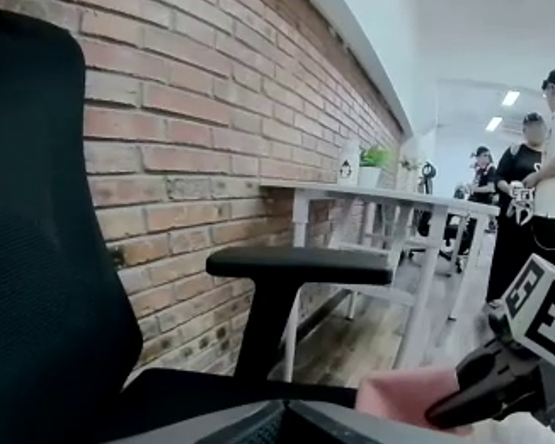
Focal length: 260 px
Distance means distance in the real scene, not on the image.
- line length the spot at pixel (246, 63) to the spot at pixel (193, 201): 413 millimetres
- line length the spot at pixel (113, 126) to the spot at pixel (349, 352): 1230 millimetres
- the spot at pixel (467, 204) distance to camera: 472 millimetres
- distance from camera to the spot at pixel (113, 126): 417 millimetres
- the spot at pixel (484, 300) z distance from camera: 1760 millimetres
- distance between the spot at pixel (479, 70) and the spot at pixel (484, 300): 2476 millimetres
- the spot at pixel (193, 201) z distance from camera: 590 millimetres
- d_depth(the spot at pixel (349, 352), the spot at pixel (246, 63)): 421 millimetres
